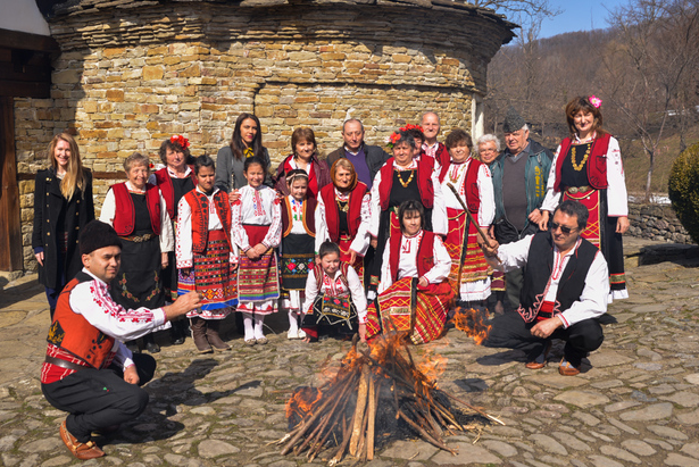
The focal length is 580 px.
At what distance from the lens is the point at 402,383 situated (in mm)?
3370

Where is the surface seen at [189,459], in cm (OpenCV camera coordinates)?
(-91, 129, 327)

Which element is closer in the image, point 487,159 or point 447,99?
point 487,159

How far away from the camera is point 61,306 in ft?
11.1

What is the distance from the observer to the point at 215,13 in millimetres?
8251

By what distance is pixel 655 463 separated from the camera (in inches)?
123

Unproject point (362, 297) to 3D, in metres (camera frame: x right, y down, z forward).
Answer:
(0.12, 0.61, 5.49)

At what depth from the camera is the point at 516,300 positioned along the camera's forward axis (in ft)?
19.9

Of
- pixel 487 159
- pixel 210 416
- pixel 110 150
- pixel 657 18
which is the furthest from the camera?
pixel 657 18

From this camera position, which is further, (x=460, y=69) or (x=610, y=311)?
(x=460, y=69)

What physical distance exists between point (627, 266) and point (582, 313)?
19.3ft

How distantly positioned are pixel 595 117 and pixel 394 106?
4.42 meters

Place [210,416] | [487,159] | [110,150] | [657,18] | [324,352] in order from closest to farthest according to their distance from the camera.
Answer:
[210,416]
[324,352]
[487,159]
[110,150]
[657,18]

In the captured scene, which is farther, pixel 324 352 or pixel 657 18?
pixel 657 18

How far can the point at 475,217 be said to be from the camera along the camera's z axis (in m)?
5.97

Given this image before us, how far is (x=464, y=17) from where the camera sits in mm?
9311

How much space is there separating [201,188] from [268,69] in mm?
3765

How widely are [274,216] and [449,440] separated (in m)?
2.98

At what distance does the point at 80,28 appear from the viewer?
8760mm

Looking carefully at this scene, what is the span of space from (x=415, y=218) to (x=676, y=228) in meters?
9.46

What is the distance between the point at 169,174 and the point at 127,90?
12.1 ft

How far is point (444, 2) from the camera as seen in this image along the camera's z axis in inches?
352

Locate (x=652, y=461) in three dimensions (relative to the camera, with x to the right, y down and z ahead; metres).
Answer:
(1.66, 1.25, 3.14)
